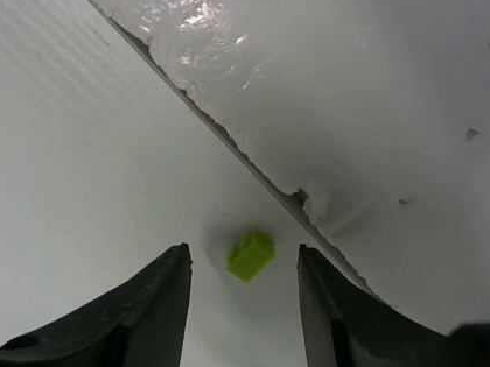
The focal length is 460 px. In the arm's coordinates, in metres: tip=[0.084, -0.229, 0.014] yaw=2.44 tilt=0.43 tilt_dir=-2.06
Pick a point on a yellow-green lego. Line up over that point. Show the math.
Yellow-green lego: pixel (250, 254)
Where the gripper would land: (246, 243)
Gap right in the image: about 0.001 m
Gap up in the image: about -0.004 m
Image right, in the arm's axes = (cos(yaw), sin(yaw)) = (cos(2.44), sin(2.44)) = (-0.764, 0.645)
Image up, in the arm's axes = (-sin(yaw), cos(yaw)) = (-0.645, -0.764)
Move = gap right * image right + gap up * image up = 0.001 * (-0.764, 0.645) + (-0.004) * (-0.645, -0.764) = (0.002, 0.004) m
Target = tip + move = (0.084, -0.229) + (0.002, 0.004) = (0.086, -0.225) m
Length of the move = sqrt(0.002^2 + 0.004^2) = 0.004 m
Already lined up (within 0.02 m)? 0.004 < 0.02, so yes
